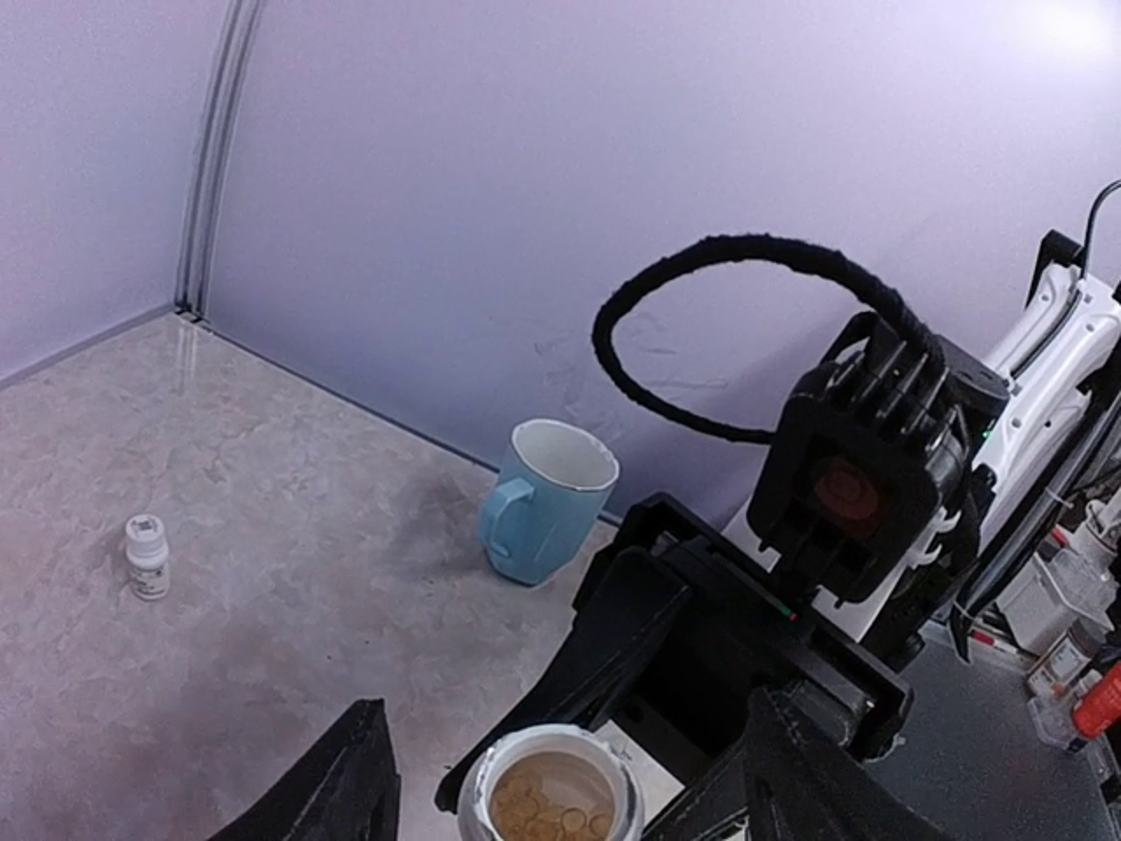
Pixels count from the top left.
Q1. The pale blue mug is not as close as the small capped white bottle at pixel (146, 556) to which side edge of the photo, right or left? Answer in JSON.
A1. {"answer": "left"}

Q2. To guide a person at the camera from the pale blue mug to the small capped white bottle at pixel (146, 556), do I say go left or right? Answer in JSON.
A2. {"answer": "left"}

